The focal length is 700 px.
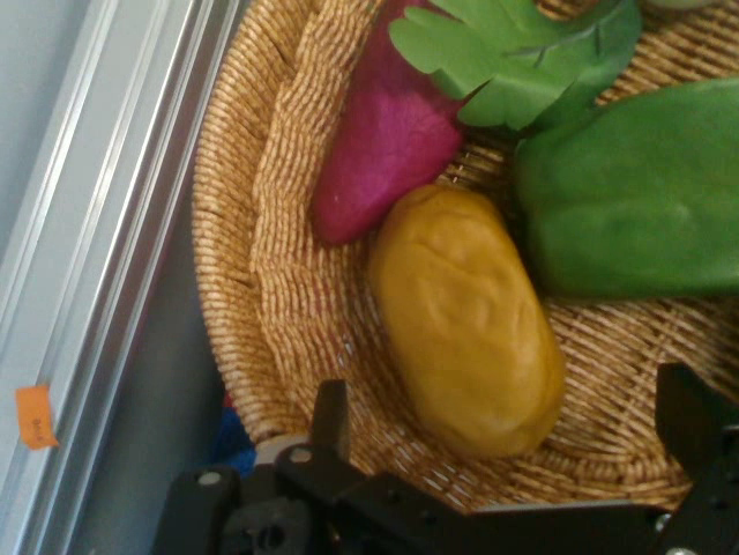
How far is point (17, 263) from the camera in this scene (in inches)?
14.86

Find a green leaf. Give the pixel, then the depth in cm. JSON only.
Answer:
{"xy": [519, 59], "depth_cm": 23.1}

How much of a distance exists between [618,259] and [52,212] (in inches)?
11.80

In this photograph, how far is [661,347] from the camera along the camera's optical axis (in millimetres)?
249

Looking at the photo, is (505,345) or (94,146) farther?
(94,146)

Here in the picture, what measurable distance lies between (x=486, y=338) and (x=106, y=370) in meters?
0.256

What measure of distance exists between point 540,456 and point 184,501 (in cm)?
16.5

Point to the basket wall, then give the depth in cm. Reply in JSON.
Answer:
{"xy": [271, 266], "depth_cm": 23.9}

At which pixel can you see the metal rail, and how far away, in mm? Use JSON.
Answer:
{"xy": [105, 256], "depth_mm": 370}

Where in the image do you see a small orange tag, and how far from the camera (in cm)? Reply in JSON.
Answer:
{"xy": [36, 417], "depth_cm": 36.6}

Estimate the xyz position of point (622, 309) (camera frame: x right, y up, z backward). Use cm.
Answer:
(9.1, -1.2, -25.3)

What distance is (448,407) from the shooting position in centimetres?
20.7

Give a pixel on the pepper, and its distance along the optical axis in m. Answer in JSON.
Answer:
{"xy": [634, 197], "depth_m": 0.199}

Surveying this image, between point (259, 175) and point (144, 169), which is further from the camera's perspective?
point (144, 169)

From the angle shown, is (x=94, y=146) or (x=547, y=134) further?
(x=94, y=146)

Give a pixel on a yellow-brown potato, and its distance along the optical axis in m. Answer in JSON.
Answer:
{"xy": [468, 318], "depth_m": 0.206}

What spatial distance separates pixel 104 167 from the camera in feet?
1.231

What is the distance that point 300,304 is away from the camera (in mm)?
251

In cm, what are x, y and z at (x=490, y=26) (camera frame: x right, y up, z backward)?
(4.0, 8.4, -23.5)

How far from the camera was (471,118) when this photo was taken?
0.227m

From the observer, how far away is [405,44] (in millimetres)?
212

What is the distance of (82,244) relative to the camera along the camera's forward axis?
373mm
